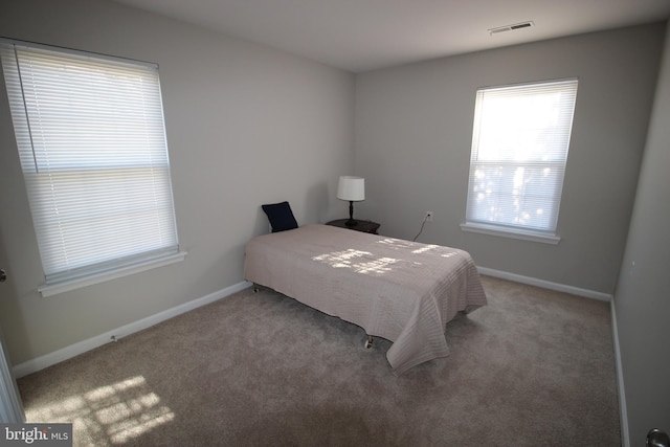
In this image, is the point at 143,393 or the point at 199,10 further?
the point at 199,10

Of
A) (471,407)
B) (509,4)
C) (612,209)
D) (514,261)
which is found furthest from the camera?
(514,261)

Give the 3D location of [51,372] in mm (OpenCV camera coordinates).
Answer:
(-1981, 1040, 2156)

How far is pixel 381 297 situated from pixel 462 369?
2.46 feet

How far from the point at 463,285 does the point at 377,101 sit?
9.37 ft

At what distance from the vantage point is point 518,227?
354 cm

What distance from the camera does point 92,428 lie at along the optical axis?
1709 millimetres

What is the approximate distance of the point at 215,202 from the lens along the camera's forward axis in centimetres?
304

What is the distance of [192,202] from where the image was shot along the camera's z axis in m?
2.87

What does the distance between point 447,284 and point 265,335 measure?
1528 mm

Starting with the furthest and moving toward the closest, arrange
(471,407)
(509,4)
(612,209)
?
(612,209) > (509,4) > (471,407)

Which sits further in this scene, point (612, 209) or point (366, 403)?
point (612, 209)

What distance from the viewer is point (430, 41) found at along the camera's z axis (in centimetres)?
305

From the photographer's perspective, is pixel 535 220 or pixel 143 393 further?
pixel 535 220

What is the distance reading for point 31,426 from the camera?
1560 millimetres

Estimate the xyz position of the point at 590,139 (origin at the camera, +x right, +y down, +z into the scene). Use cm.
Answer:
(247, -81, 297)

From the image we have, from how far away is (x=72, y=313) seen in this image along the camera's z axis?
2.29 metres

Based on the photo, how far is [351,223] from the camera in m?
4.09

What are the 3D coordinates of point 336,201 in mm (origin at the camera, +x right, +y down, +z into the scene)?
(23, -323, 4531)

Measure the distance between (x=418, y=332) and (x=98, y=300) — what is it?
2.42m

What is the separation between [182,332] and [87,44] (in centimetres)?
226

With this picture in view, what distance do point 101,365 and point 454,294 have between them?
2689 mm

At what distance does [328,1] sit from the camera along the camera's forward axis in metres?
2.23
